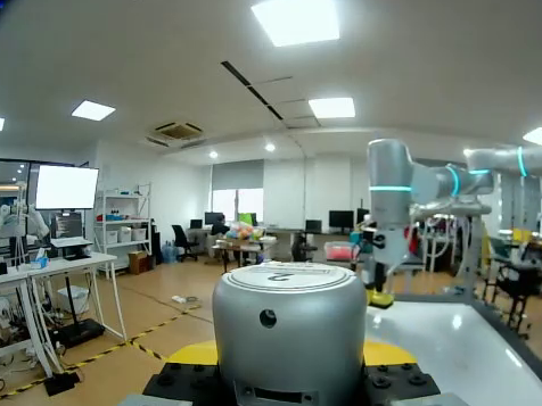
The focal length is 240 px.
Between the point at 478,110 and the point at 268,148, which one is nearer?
the point at 478,110

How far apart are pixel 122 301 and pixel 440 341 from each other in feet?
10.388

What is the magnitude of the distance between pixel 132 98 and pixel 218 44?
1.530m

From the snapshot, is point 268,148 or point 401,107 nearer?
point 401,107

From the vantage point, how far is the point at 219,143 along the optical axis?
4.649 meters

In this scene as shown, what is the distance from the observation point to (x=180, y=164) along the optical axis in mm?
5494

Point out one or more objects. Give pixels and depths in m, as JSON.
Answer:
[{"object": "gray probe", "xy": [288, 312], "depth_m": 0.060}]

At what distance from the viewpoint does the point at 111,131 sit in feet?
11.604

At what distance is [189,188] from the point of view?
571.2 centimetres

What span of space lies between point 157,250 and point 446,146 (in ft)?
20.535

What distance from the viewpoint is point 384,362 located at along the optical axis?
0.221 ft

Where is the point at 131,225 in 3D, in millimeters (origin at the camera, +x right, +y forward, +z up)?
(-2861, 4334, -358)

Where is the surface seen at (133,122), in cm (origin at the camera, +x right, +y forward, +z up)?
(-228.6, 340.1, 141.5)

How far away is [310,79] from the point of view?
8.333 ft

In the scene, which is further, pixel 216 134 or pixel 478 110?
pixel 216 134

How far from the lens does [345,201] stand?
15.539 feet

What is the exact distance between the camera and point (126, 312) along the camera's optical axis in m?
2.128

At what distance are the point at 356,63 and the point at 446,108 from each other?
1557 mm
